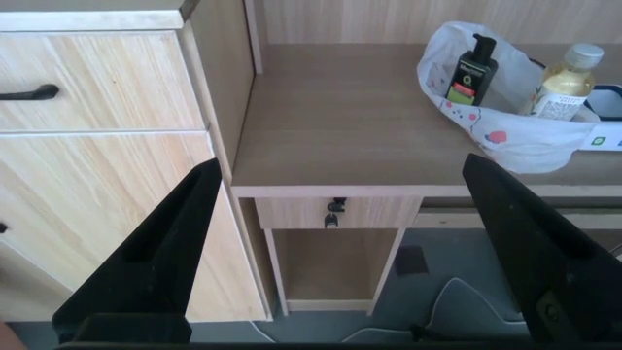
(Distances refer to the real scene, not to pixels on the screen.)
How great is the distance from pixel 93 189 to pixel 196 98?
25.9cm

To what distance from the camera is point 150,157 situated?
45.0 cm

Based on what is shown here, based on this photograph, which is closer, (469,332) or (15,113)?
(15,113)

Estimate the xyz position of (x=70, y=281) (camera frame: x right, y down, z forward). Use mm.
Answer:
(-571, 228, 742)

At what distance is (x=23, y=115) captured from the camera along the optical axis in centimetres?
39.0

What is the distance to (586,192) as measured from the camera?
0.52 m

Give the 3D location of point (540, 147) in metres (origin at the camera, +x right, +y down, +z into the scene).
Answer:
(0.355, -0.058, 0.491)

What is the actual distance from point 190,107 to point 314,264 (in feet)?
2.52

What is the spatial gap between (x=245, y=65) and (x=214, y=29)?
0.20m

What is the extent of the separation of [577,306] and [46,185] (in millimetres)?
629

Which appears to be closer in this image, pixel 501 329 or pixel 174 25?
pixel 174 25

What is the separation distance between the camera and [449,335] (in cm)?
102.8

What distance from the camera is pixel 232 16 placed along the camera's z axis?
510 mm

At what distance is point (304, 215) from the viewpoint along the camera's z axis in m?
0.58

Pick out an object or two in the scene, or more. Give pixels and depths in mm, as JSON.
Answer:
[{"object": "drawers", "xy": [97, 97], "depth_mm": 375}]

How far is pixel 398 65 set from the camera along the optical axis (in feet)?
2.40

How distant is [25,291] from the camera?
0.79 meters

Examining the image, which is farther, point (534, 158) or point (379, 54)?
point (379, 54)
